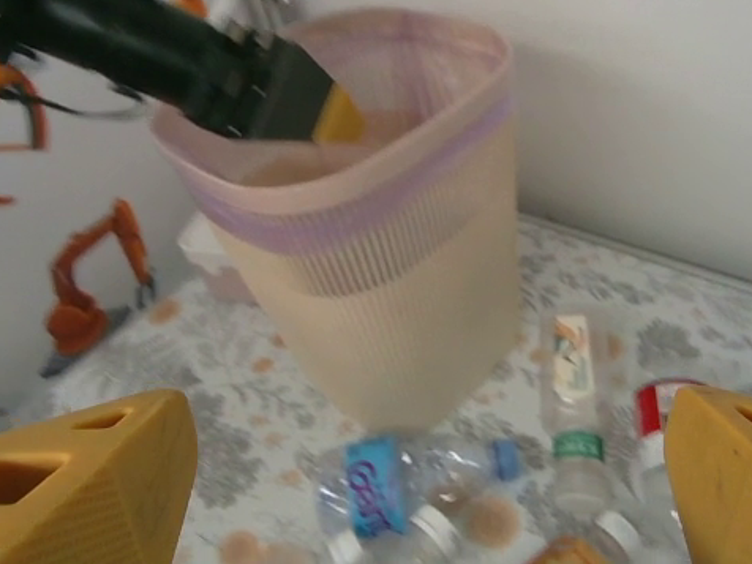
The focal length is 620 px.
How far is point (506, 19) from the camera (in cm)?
68.2
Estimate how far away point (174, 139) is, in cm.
49.7
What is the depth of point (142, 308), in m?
0.84
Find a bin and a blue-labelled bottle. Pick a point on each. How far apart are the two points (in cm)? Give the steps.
Bin: pixel (378, 258), depth ≈ 41.1 cm
Blue-labelled bottle: pixel (394, 487), depth ≈ 47.5 cm
Offset across the image ≈ 18.3 cm
Depth offset = 47.5 − 41.1 = 6.4 cm
Straight-line distance = √(offset across the image² + depth offset²) = √(18.3² + 6.4²) = 19.4 cm
